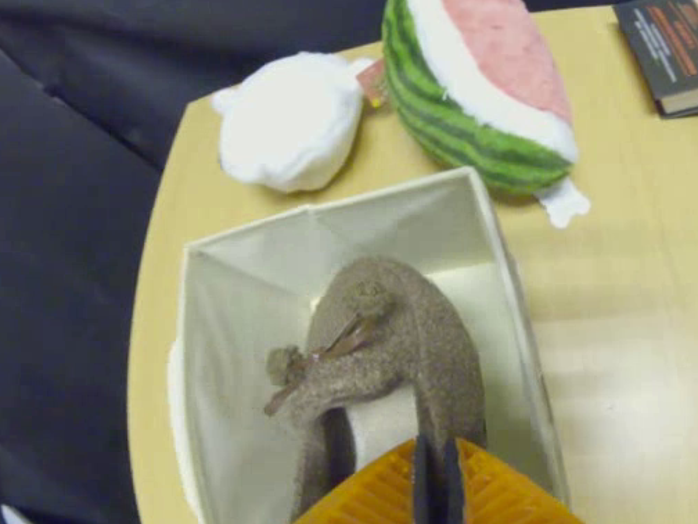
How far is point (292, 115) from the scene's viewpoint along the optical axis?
411 mm

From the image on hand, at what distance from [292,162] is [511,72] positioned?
223 mm

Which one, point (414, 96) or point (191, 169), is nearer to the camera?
point (414, 96)

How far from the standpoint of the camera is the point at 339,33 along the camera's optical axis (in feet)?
2.06

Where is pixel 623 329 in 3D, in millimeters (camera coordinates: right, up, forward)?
(205, -61, 289)

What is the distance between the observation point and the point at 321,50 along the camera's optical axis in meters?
0.66

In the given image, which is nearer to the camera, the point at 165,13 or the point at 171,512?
the point at 171,512

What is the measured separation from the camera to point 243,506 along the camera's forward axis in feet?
0.81

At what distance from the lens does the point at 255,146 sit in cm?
41.8

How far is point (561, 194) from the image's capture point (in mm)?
349

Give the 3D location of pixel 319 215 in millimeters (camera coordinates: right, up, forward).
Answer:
(-18, 31, 266)

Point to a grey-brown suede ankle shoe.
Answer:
(384, 352)

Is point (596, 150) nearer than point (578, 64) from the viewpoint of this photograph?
Yes

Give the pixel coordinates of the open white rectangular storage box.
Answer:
(511, 297)

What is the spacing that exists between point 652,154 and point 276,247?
33.9cm

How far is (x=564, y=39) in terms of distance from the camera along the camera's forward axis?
0.42m

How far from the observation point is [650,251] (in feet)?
0.98

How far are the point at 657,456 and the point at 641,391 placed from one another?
63mm

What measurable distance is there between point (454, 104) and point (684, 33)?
11.00 inches
